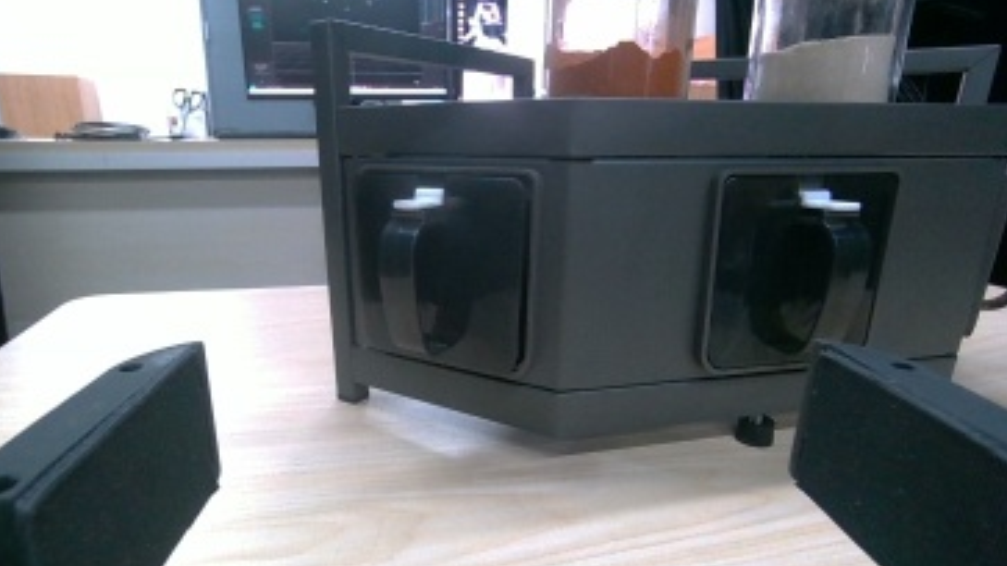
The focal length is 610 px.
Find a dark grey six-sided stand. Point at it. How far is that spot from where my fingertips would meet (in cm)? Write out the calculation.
Where the fingertips would meet: at (495, 363), depth ≈ 11.4 cm
Dark grey six-sided stand: at (631, 281), depth ≈ 22.5 cm
Forward = object depth − fingertip depth = 22.5 − 11.4 = 11.1 cm
Right of the fingertips ≈ 6.0 cm
Down from the fingertips ≈ -2.3 cm
Total distance = √(forward² + right² + down²) = √(11.1² + 6.0² + (-2.3)²) = 12.8 cm
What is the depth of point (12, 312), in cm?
146.9
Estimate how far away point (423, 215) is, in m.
0.21
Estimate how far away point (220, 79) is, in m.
1.77
